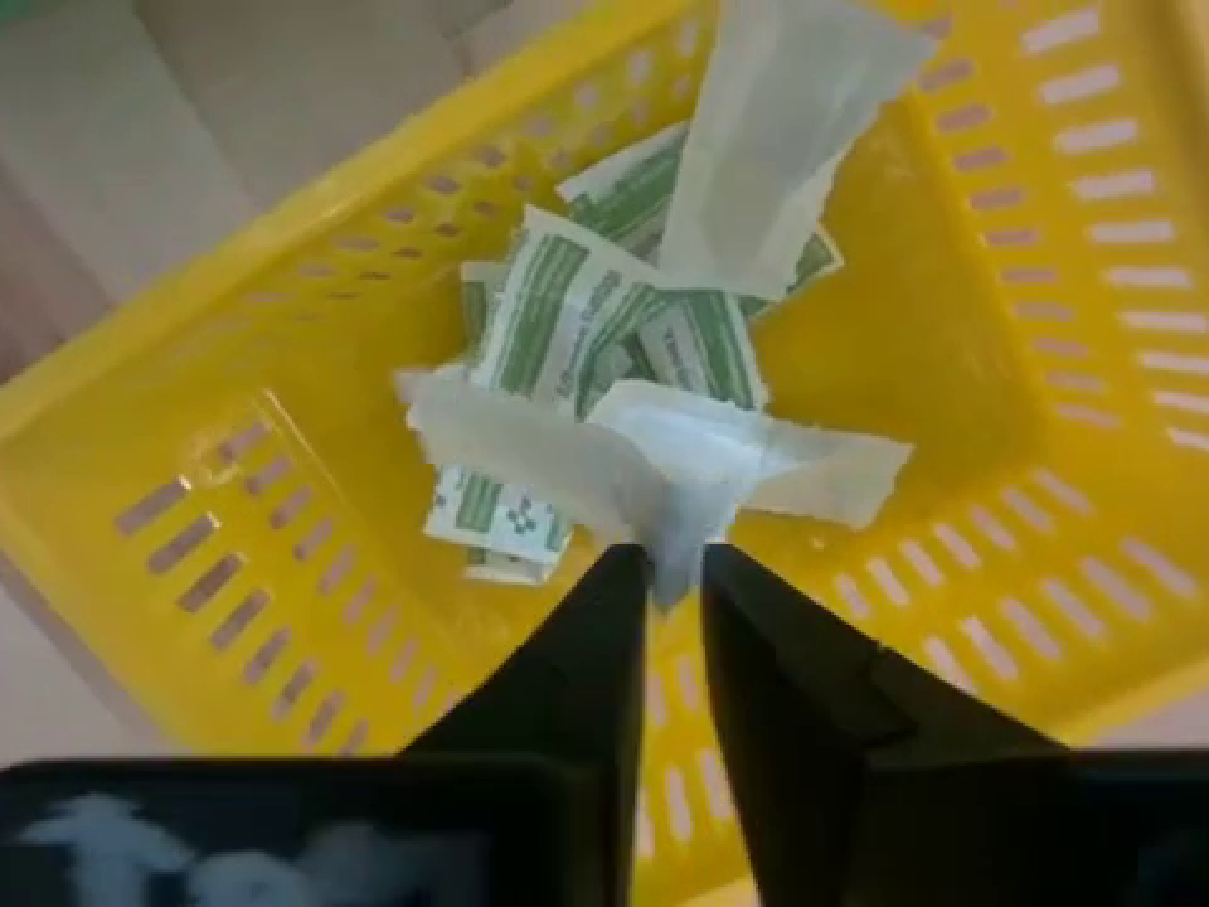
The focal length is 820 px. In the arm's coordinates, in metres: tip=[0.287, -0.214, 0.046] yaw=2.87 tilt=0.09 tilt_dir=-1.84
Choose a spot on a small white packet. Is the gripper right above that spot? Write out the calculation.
Small white packet: pixel (812, 59)
Going straight down, the gripper lands at: (665, 476)
Offset right in the image ~ 0.011 m
Offset up in the image ~ 0.064 m
Image right, in the arm's axes = (cos(yaw), sin(yaw)) = (cos(2.87), sin(2.87)) = (-0.963, 0.268)
Image up, in the arm's axes = (-sin(yaw), cos(yaw)) = (-0.268, -0.963)
Move = offset right * image right + offset up * image up = 0.011 * (-0.963, 0.268) + 0.064 * (-0.268, -0.963) = (-0.028, -0.059) m
Goal = tip + move = (0.287, -0.214) + (-0.028, -0.059) = (0.259, -0.273) m
Distance to move = sqrt((-0.028)**2 + (-0.059)**2) = 0.065 m
Lined up (within 0.02 m)? 0.065 >= 0.02, so no
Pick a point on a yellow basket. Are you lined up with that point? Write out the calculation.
Yellow basket: pixel (1064, 331)
Going straight down, the gripper lands at: (665, 476)
Offset right in the image ~ 0.064 m
Offset up in the image ~ 0.030 m
Image right, in the arm's axes = (cos(yaw), sin(yaw)) = (cos(2.87), sin(2.87)) = (-0.963, 0.268)
Image up, in the arm's axes = (-sin(yaw), cos(yaw)) = (-0.268, -0.963)
Move = offset right * image right + offset up * image up = 0.064 * (-0.963, 0.268) + 0.030 * (-0.268, -0.963) = (-0.070, -0.012) m
Goal = tip + move = (0.287, -0.214) + (-0.070, -0.012) = (0.217, -0.226) m
Distance to move = sqrt((-0.070)**2 + (-0.012)**2) = 0.071 m
Lined up (within 0.02 m)? 0.071 >= 0.02, so no
